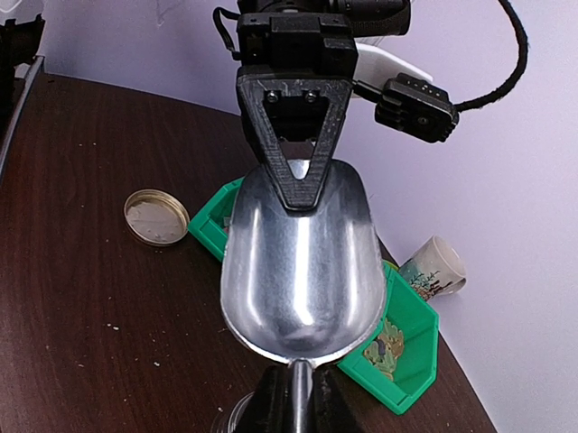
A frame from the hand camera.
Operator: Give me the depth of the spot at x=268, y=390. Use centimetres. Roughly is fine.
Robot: ~7cm
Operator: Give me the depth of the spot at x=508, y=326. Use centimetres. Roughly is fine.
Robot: ~48cm
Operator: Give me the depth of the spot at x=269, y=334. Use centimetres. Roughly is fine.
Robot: ~11cm
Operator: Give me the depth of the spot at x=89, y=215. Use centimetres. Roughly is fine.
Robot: ~30cm
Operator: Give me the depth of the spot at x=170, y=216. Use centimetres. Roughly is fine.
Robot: ~37cm
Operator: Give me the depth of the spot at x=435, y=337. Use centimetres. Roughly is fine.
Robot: ~40cm
